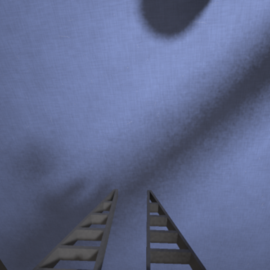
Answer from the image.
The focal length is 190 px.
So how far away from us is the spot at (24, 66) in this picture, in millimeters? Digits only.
359
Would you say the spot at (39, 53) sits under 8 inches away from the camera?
no
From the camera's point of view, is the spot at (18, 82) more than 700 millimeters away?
no
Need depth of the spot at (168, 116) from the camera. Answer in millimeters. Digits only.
353
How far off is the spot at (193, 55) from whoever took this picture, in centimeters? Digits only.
30.0
